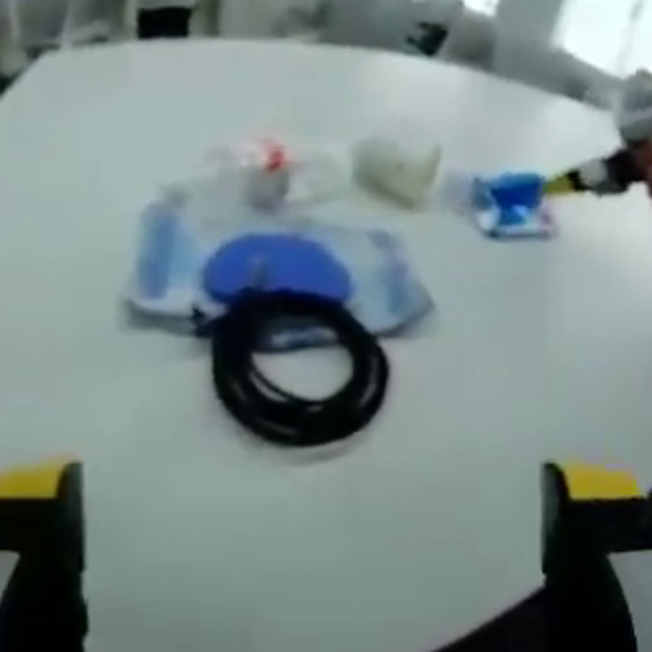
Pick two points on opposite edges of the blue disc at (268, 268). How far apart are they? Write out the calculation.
True span ≈ 10.6 cm
Endpoints: (205, 268), (344, 268)
Apparent span = 344 − 205 = 139 px
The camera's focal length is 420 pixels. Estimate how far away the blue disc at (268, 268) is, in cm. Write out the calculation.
Depth = focal length × true span ÷ apparent span = 420 × 10.6 ÷ 139 = 32.0 cm
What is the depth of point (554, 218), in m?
0.488
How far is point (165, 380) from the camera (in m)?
0.242
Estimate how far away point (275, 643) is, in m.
0.145
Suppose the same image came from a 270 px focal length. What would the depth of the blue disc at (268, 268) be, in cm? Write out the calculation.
Depth = focal length × true span ÷ apparent span = 270 × 10.6 ÷ 139 = 20.6 cm
